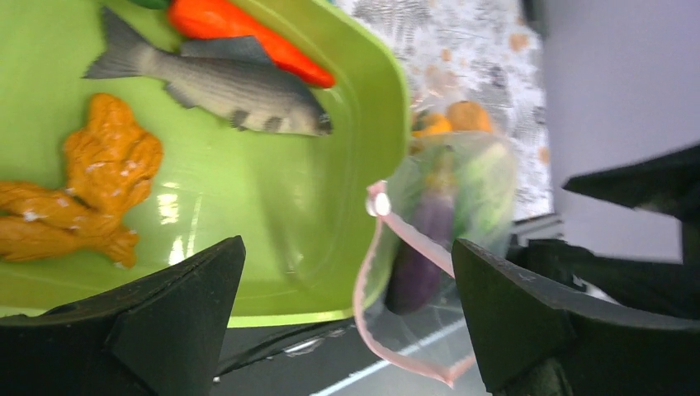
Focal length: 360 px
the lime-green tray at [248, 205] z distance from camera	13.6 inches
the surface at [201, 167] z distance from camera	12.6 inches
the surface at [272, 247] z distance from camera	14.1 inches
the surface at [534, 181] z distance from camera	28.3 inches
